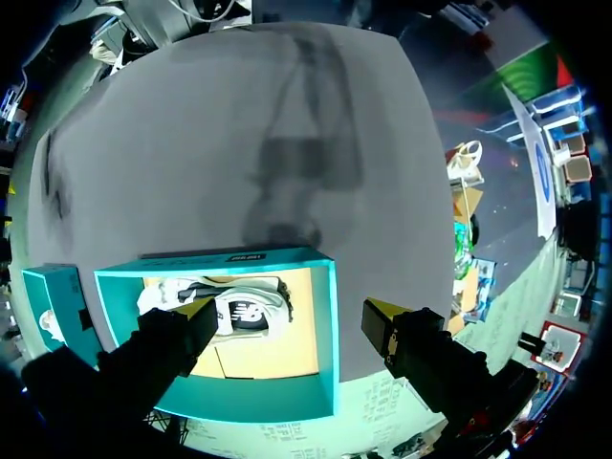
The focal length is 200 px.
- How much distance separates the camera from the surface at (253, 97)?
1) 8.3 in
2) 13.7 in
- 2
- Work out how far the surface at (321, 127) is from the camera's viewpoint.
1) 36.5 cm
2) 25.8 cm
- 1
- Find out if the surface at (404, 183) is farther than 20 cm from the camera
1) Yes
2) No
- 1
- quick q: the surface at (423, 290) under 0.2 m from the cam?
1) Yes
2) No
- 2
